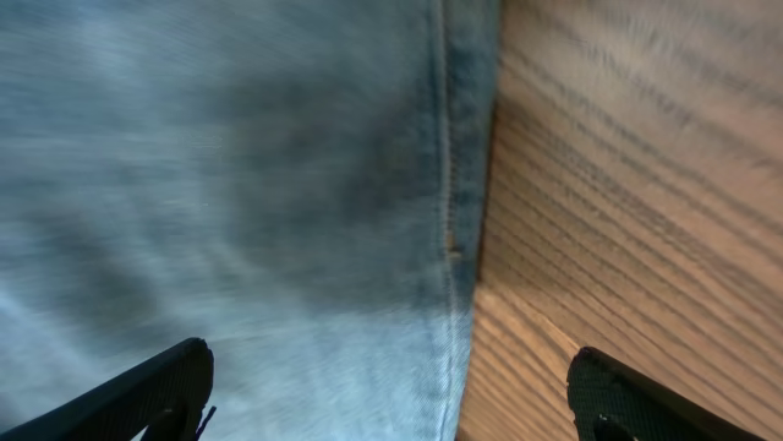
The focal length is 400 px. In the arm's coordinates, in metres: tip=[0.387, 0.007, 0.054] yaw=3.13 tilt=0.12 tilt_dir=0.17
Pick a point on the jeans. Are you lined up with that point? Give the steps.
Jeans: pixel (242, 136)
Spot straight below the gripper: (408, 244)
Offset right in the picture: about -0.055 m
Offset up in the picture: about 0.037 m
Picture right, in the arm's axes = (cos(yaw), sin(yaw)) = (cos(3.13), sin(3.13)) = (-1.000, 0.012)
Picture up, in the arm's axes = (-sin(yaw), cos(yaw)) = (-0.012, -1.000)
Move = offset right * picture right + offset up * picture up = -0.055 * (-1.000, 0.012) + 0.037 * (-0.012, -1.000) = (0.055, -0.038) m
Goal = tip + move = (0.387, 0.007) + (0.055, -0.038) = (0.442, -0.031) m
Length of the move = sqrt(0.055^2 + (-0.038)^2) = 0.067 m
Lined up (within 0.02 m)? 0.067 >= 0.02, so no
